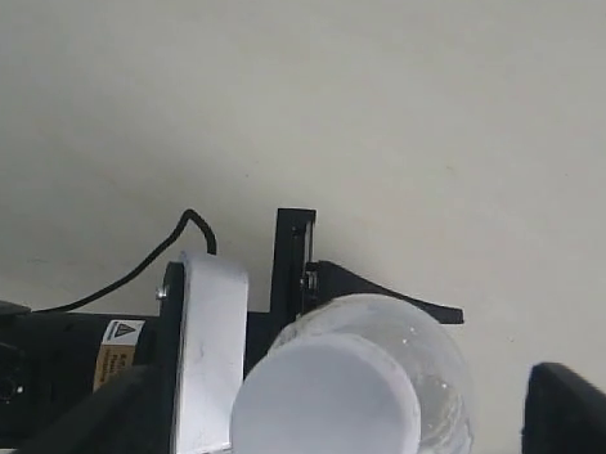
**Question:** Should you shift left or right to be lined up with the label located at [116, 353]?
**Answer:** left

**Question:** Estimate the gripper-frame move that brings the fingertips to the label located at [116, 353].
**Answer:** 9.6 centimetres to the left / 7.1 centimetres down / 14.2 centimetres forward

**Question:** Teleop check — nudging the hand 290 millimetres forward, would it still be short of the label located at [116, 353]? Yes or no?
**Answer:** no

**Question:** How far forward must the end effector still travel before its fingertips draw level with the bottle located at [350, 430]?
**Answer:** ~1.0 centimetres

